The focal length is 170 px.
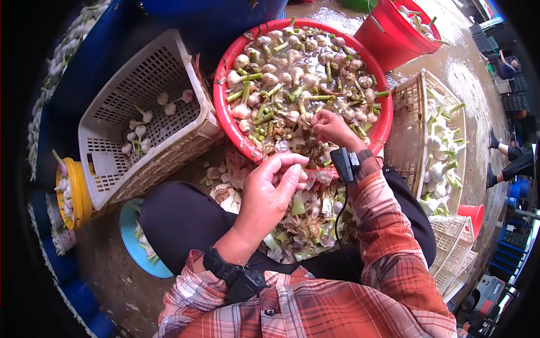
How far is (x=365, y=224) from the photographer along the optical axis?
295mm

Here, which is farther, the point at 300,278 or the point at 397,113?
the point at 397,113

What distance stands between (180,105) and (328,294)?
78.0cm

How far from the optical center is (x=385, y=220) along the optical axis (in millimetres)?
265

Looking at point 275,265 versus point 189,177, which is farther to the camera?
point 189,177

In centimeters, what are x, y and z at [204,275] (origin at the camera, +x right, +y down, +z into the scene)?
(-11.3, 14.8, 19.3)

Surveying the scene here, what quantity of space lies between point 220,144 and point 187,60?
34.9 cm

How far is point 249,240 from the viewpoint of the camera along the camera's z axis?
0.204 m

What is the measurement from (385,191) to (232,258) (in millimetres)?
282

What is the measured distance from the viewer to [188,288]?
0.636ft

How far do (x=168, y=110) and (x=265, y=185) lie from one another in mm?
613

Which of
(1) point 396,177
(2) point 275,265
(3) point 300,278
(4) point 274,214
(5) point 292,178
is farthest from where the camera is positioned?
(1) point 396,177

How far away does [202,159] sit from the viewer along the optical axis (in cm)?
61.5

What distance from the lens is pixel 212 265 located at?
0.645ft

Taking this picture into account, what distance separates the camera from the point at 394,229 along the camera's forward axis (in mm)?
240

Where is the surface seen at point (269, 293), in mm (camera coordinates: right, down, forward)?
(-23, 181, 211)

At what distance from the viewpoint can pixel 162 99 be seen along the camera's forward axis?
1.789 ft

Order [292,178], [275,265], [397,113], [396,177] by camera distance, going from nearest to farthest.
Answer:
[292,178] → [275,265] → [396,177] → [397,113]

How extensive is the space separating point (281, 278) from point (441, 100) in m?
0.801

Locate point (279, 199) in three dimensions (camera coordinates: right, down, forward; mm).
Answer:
(-7, 36, 217)

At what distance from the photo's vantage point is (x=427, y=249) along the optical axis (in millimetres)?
244

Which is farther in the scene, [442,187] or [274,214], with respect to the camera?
[442,187]

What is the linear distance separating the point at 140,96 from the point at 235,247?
0.725m
